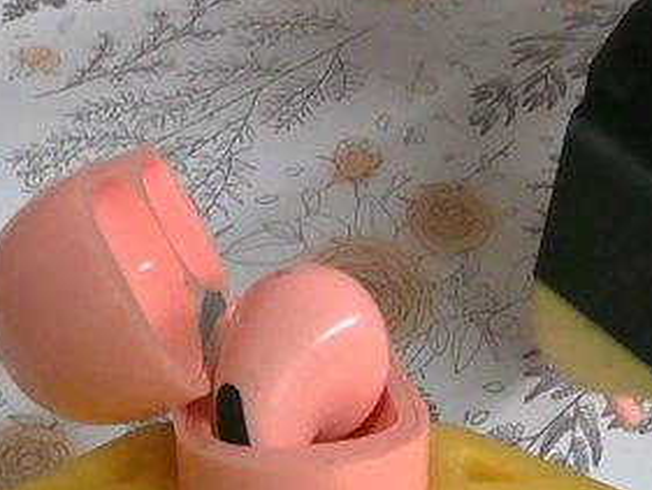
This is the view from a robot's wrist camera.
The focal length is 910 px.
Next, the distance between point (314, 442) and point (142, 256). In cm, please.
2.1
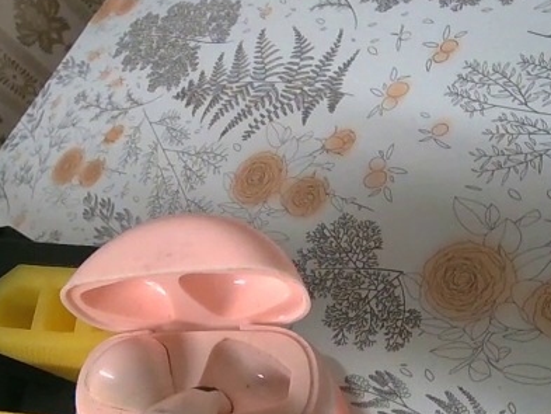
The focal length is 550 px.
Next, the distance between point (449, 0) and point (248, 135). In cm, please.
14.8
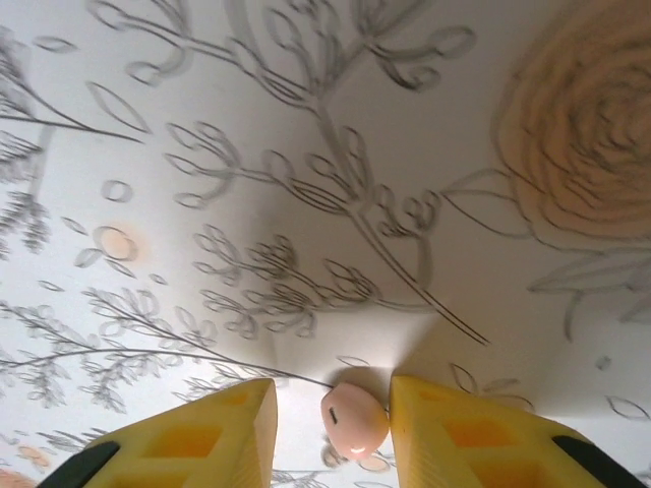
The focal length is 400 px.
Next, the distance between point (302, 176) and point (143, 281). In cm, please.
4.8
